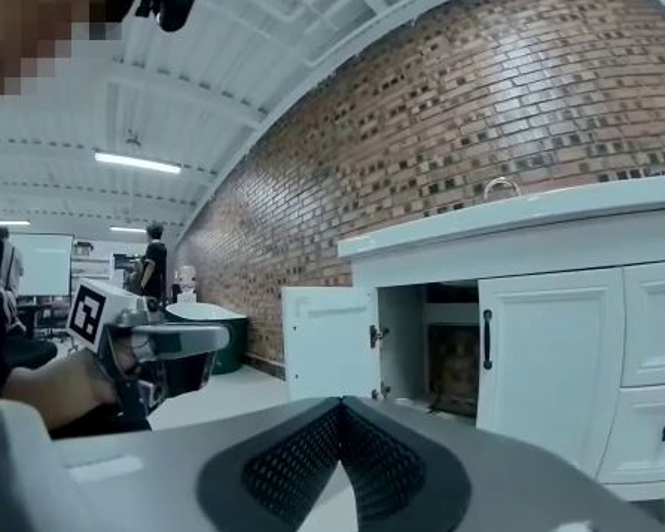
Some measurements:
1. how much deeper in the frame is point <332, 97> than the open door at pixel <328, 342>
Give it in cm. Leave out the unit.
101.3
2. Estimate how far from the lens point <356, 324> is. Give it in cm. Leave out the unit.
53.8
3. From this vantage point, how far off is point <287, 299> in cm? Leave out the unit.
42.1
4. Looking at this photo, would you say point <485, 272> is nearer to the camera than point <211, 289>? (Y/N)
Y
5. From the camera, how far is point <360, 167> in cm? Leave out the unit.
125.7
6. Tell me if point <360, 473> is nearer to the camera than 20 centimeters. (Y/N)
Y
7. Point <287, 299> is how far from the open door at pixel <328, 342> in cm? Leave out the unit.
13.8
